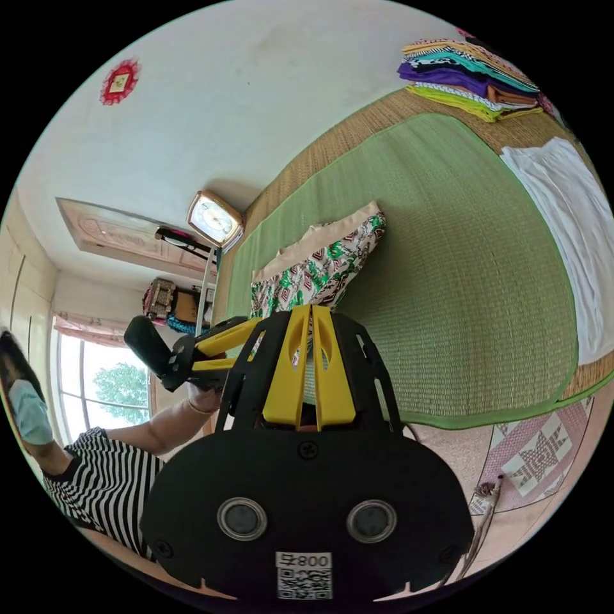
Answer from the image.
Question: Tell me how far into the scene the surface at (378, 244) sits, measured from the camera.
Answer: 37.6 centimetres

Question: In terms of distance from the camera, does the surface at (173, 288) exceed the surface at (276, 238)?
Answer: yes

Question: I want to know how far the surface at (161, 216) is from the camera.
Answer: 107.0 centimetres

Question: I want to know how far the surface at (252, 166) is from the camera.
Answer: 81.9 centimetres

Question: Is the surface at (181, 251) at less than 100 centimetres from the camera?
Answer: no

